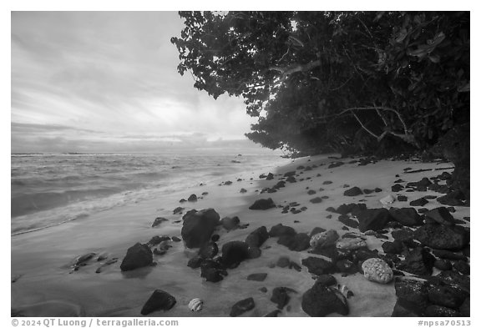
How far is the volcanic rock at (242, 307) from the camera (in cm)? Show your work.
Endpoints: (229, 314), (255, 302)
Real size ≈ 30.8 cm
Apparent size = sqrt((255 - 229)^2 + (314 - 302)^2) = 29 px
Focal length ≈ 220 px
Distance from the camera = focal length * real size / apparent size = 220 * 30.8 / 29 = 233.7 cm
